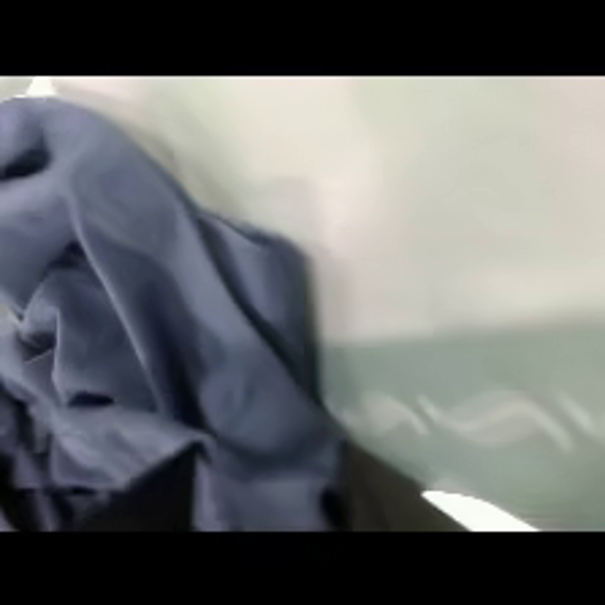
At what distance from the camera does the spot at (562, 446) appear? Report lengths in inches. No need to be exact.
5 inches.
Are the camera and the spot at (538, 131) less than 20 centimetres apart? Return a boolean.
True
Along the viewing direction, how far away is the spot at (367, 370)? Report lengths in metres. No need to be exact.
0.16 metres.
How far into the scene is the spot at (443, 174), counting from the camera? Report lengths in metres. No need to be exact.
0.13 metres.
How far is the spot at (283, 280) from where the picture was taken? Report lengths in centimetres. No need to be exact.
17 centimetres.
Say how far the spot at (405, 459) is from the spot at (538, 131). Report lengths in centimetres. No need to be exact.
9 centimetres.
